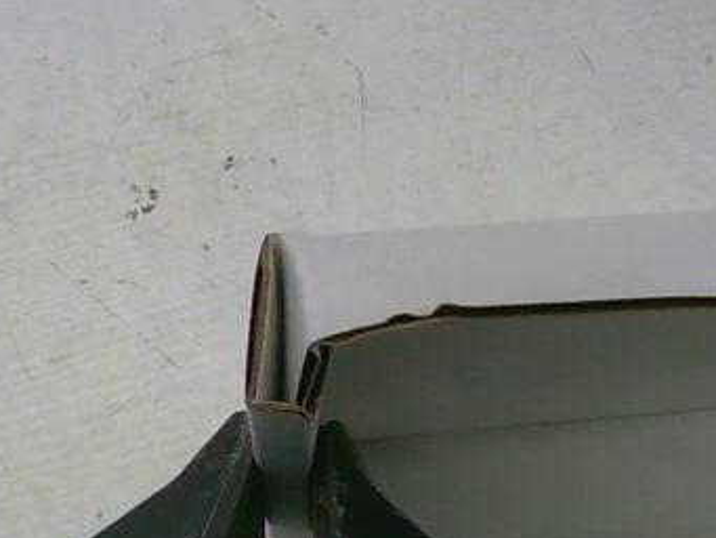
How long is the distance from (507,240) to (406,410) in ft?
0.18

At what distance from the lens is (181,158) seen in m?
0.23

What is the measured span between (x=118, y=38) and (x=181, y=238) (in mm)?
79

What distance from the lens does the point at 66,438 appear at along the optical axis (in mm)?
185

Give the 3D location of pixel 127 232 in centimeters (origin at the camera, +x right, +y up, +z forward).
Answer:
(-6.1, 1.0, 21.6)

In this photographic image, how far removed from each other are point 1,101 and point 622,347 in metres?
0.19

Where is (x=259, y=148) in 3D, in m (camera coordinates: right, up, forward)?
(-0.028, 0.033, 0.233)

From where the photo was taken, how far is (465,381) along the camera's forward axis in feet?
0.54

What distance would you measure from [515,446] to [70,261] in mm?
120

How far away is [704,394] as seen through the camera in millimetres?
180

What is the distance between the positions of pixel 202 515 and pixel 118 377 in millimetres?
107

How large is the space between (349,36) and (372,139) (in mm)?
41

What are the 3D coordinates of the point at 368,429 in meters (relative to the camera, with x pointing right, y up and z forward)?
(0.002, -0.034, 0.175)

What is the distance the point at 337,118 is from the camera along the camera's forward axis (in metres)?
0.24

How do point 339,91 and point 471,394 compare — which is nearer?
point 471,394

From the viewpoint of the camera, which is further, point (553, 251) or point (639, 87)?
point (639, 87)

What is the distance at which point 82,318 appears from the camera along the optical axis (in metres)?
0.20

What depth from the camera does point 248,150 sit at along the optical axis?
0.23 metres

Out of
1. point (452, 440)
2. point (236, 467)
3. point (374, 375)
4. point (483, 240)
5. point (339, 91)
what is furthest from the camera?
point (339, 91)

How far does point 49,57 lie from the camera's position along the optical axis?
0.824ft

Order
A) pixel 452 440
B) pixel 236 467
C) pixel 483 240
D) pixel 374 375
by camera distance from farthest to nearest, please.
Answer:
pixel 483 240 → pixel 452 440 → pixel 374 375 → pixel 236 467

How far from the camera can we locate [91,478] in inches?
7.07

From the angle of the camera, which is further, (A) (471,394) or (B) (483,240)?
(B) (483,240)
